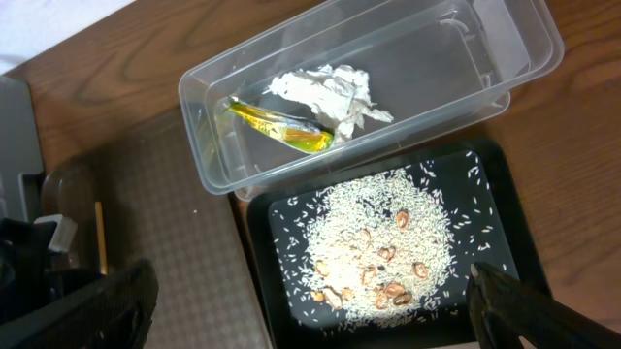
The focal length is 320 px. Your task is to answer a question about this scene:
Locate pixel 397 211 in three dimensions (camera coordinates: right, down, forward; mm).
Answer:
(99, 43, 349)

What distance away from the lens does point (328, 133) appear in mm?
353

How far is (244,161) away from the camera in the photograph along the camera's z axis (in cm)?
40.1

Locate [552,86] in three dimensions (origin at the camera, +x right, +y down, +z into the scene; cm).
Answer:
(25.2, -8.9, 32.1)

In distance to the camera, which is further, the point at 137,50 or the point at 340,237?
the point at 137,50

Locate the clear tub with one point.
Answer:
[466, 58]

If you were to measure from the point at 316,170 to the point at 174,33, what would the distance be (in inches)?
11.40

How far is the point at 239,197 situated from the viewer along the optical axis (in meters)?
0.394

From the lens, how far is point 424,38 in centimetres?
35.7

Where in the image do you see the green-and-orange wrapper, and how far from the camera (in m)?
(281, 126), 0.365 m

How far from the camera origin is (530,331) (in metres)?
0.071

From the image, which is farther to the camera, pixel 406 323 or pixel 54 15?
pixel 54 15

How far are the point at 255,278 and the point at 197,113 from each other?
0.682ft

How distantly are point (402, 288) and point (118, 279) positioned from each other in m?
0.319

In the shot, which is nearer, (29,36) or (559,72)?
(559,72)

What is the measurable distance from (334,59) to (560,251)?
0.315 meters

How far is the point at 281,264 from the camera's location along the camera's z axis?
14.93 inches

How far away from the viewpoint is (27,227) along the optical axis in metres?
0.345

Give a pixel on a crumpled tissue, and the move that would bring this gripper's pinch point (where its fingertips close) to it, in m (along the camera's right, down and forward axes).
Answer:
(325,92), offset (0.020, -0.125, 0.255)

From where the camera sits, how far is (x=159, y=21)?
0.453 m
